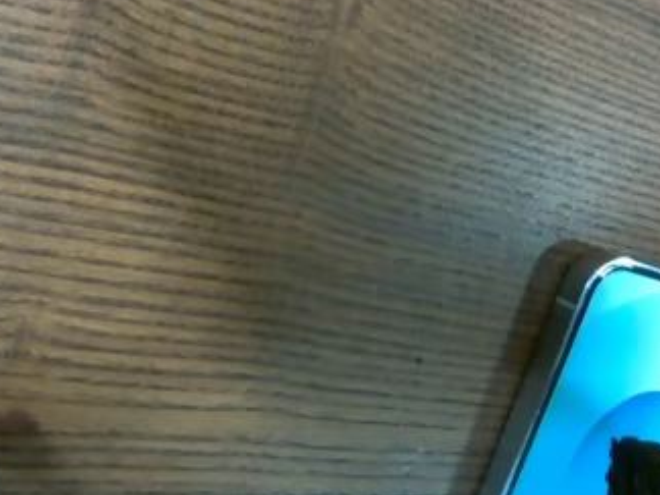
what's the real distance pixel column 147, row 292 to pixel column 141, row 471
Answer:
About 3 cm.
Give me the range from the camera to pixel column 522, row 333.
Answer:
About 14 cm.
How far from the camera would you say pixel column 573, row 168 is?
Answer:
About 13 cm.
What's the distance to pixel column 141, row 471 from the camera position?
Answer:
About 11 cm.
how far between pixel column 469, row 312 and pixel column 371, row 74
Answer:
About 5 cm.
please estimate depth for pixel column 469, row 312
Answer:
About 13 cm.
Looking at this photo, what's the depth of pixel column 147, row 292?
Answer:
About 11 cm.
